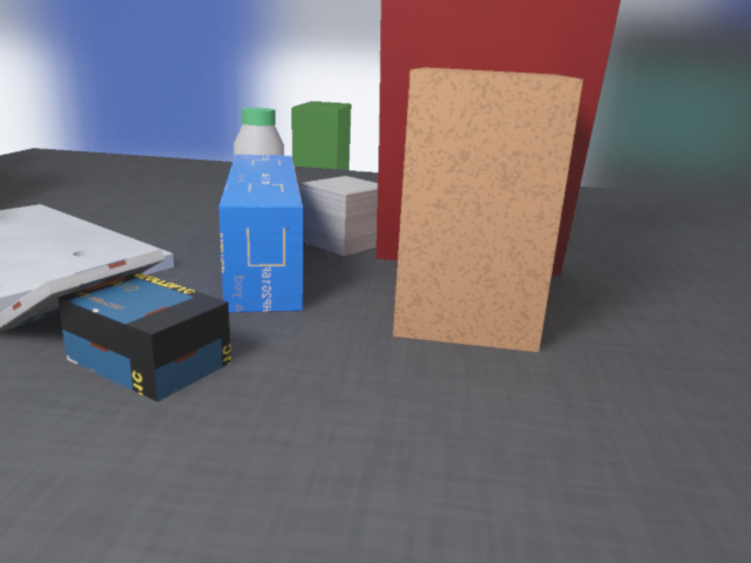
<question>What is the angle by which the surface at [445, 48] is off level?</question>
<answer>78°</answer>
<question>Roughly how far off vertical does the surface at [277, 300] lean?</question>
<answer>0°</answer>
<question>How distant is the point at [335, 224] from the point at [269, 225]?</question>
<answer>13 centimetres</answer>
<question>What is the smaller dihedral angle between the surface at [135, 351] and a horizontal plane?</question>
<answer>90°</answer>
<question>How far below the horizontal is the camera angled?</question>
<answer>21°</answer>
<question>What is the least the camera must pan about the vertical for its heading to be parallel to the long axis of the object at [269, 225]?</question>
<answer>11°</answer>
